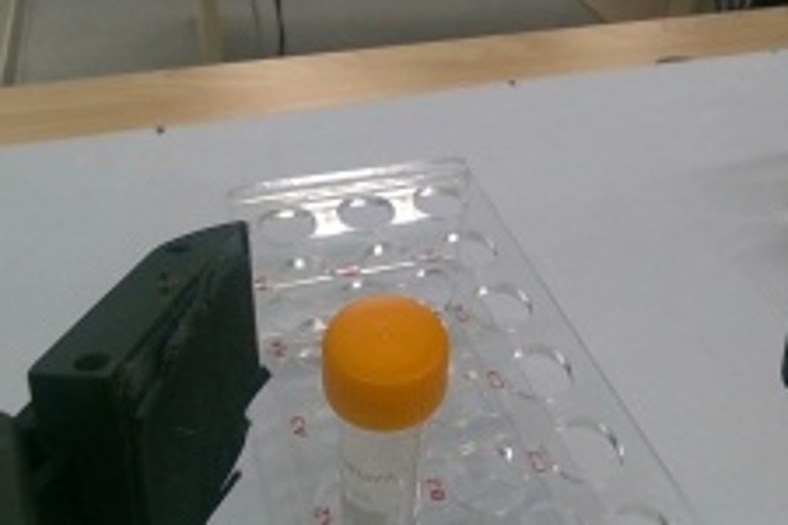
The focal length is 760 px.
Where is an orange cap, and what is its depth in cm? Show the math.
Pixel: (386, 348)
Endpoints: (385, 295), (385, 428)
Apparent size = 428 − 295 = 133 px
True size ≈ 2.2 cm
Distance = focal length × true size ÷ apparent size = 760 × 2.2 ÷ 133 = 12.6 cm
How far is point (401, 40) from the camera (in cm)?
199.0
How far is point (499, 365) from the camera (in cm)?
19.2
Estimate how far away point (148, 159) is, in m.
0.36
